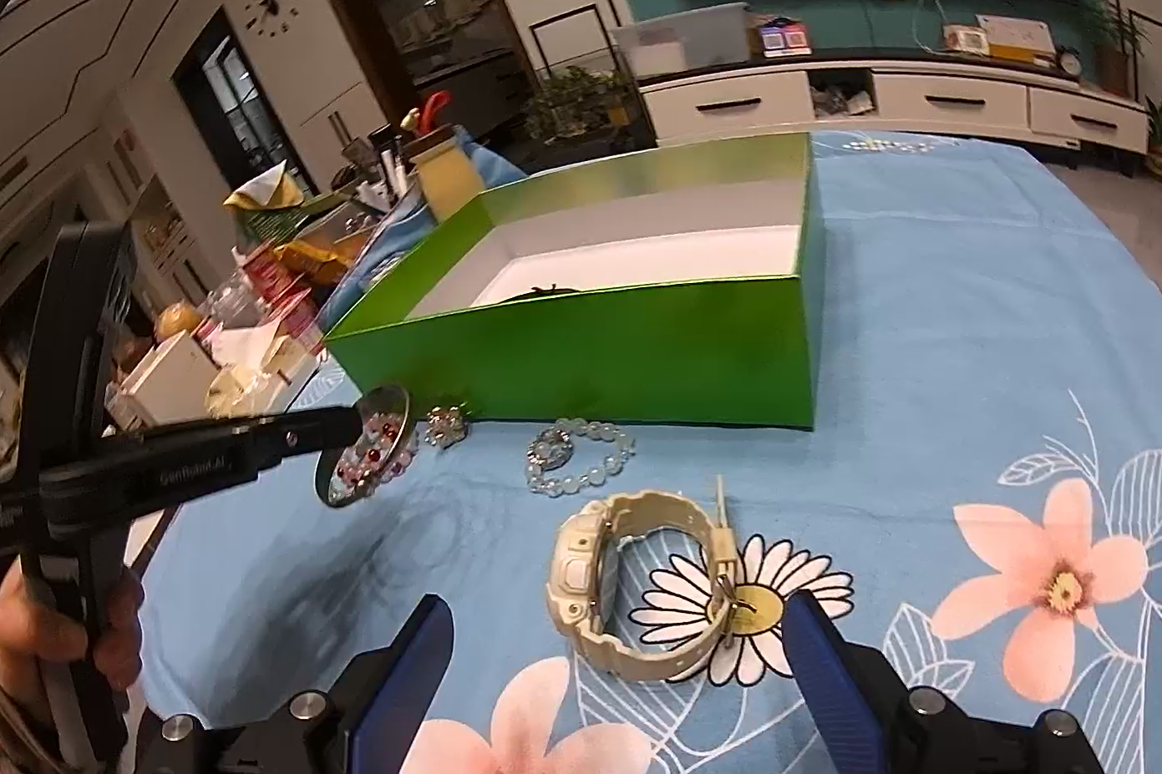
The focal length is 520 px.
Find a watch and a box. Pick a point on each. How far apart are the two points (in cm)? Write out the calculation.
Watch: pixel (579, 600), depth ≈ 15.1 cm
Box: pixel (672, 265), depth ≈ 33.5 cm
Difference in the image plane ≈ 18.4 cm
Depth difference = 33.5 - 15.1 = 18.4 cm
Straight-line distance = √(difference in the image plane² + depth difference²) = √(18.4² + 18.4²) = 26.0 cm
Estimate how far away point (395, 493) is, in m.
0.269
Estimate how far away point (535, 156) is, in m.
1.739
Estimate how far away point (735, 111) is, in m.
1.486
